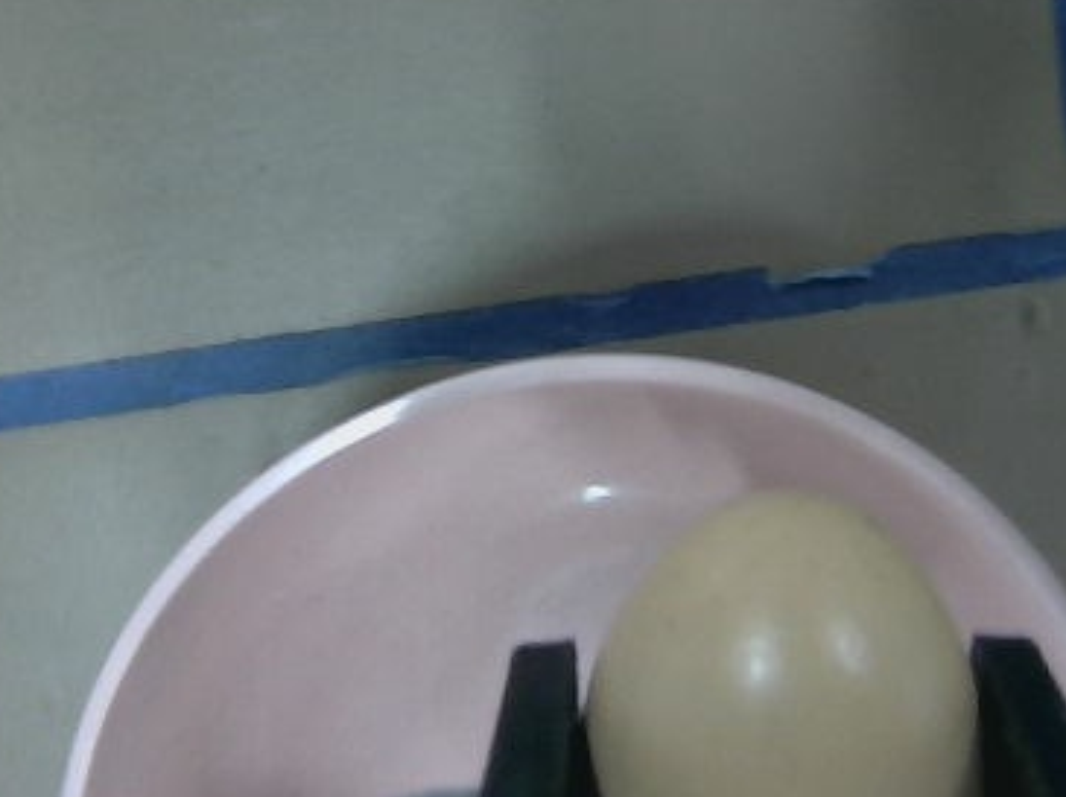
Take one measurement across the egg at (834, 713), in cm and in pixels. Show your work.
True size ≈ 4.1 cm
Endpoints: (588, 713), (974, 713)
Size in pixels = 974 - 588 = 386 px
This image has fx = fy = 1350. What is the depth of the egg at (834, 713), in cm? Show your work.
Distance = focal length · true size / size in pixels = 1350 · 4.1 / 386 = 14.3 cm
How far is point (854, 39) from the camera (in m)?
0.239
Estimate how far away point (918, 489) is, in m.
0.190
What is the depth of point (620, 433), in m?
0.230
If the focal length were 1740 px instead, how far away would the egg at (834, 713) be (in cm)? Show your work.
Distance = focal length · true size / size in pixels = 1740 · 4.1 / 386 = 18.5 cm
